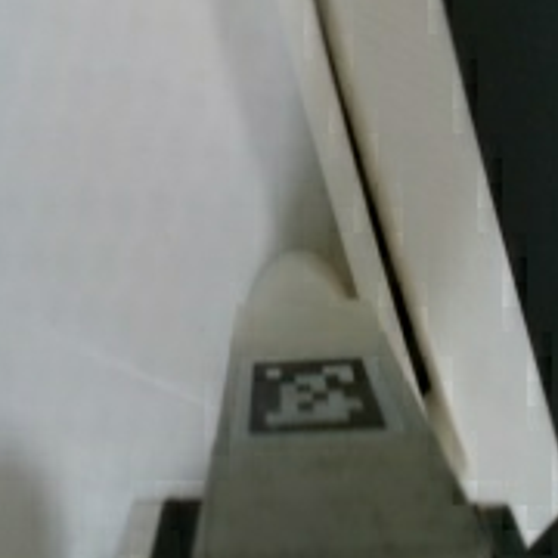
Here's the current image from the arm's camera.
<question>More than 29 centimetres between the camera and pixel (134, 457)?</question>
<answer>No.</answer>
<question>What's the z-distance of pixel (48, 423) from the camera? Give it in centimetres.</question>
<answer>That's 14.4 centimetres.</answer>
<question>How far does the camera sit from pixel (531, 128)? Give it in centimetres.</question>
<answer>Pixel (531, 128) sits about 13.5 centimetres away.</answer>
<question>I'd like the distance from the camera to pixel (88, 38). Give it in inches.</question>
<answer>About 5.1 inches from the camera.</answer>
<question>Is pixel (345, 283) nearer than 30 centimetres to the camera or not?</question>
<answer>Yes.</answer>
